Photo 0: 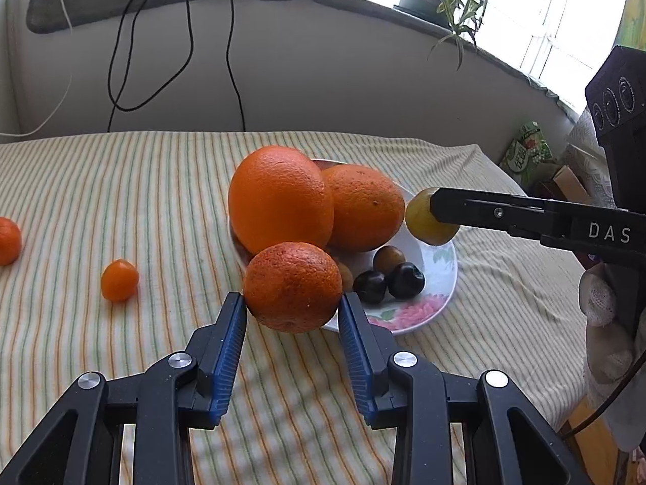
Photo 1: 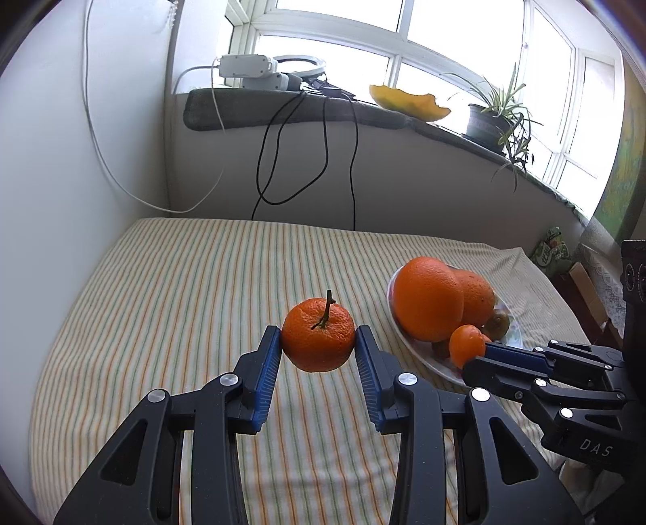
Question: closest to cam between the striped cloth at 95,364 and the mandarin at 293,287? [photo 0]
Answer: The mandarin.

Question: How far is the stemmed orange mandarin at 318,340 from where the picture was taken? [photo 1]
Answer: 10.6 centimetres.

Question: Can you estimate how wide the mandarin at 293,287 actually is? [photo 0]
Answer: 3.8 centimetres.

